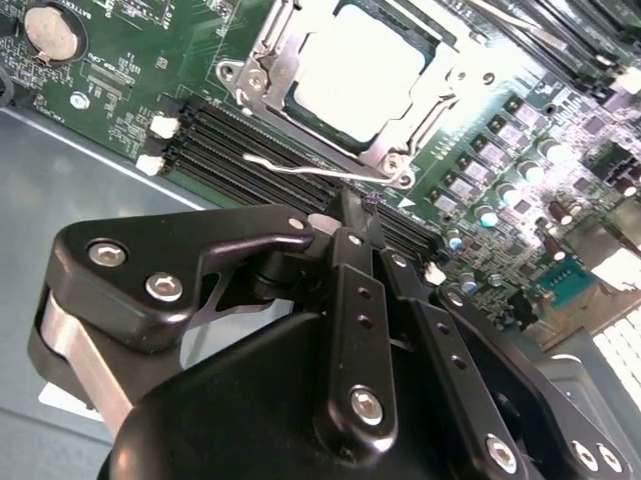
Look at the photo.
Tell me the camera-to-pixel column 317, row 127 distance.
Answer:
Around 17.7 cm
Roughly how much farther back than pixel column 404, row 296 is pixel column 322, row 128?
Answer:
Around 7.1 cm
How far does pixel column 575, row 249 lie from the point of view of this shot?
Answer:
Around 19.7 cm
